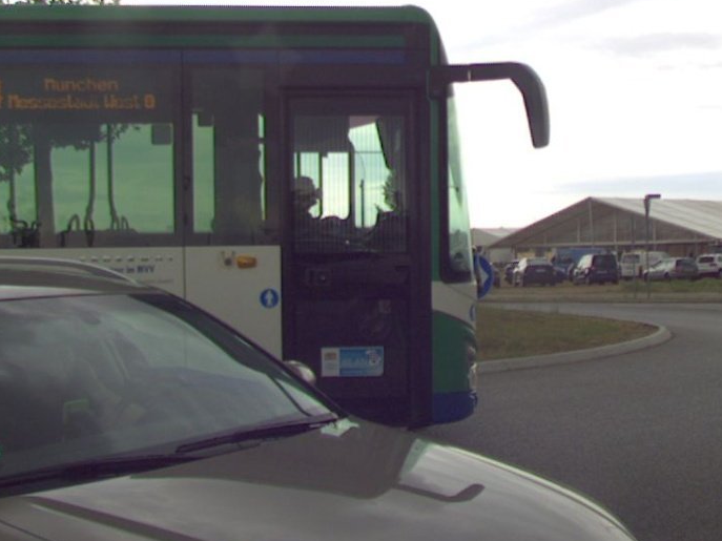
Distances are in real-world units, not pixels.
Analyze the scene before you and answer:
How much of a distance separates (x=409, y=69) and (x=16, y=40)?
2442 millimetres

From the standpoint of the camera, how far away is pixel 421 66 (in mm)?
6567

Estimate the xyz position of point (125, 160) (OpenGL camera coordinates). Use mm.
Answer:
(-1442, 659, -6502)

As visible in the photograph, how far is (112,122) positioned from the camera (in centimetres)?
652

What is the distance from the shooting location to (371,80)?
21.4 feet

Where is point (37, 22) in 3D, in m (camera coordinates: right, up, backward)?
(-2.01, 1.50, -6.59)

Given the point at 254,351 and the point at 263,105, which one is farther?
the point at 263,105

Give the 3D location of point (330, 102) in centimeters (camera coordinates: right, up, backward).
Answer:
(-19, 102, -653)

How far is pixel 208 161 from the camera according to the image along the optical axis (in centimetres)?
660

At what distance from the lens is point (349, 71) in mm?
6646

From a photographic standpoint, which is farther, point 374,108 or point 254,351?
point 374,108

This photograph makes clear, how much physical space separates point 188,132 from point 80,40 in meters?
0.87

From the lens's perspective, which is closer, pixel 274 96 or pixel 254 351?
pixel 254 351

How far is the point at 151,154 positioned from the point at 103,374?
2904 millimetres

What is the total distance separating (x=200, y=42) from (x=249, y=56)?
0.32m

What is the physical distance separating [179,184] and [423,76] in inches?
66.8

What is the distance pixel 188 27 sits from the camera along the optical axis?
657cm

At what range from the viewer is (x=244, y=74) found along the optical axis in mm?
6575

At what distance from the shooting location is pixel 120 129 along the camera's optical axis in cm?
663

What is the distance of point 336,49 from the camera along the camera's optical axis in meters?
6.58

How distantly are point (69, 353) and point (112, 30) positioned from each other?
11.6ft
